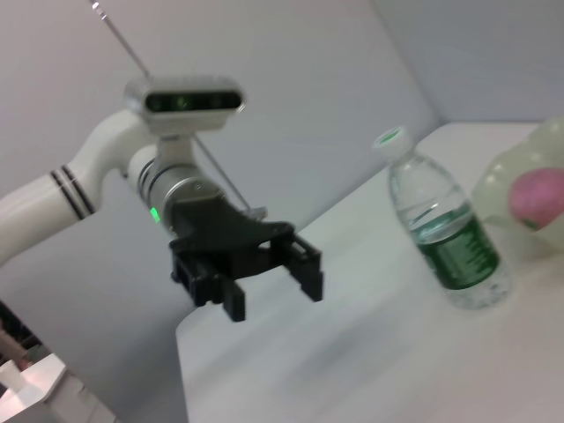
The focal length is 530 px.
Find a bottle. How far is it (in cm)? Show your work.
Position in the image: (445, 229)
Endpoints: (389, 131), (488, 306)
Size in pixels = √((488 − 389)² + (306 − 131)²) = 201 px
True size ≈ 18.1 cm
Depth = focal length × true size / size in pixels = 530 × 18.1 / 201 = 47.7 cm
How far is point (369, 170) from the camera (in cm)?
97.0
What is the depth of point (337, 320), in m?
0.610
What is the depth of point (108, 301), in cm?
87.5
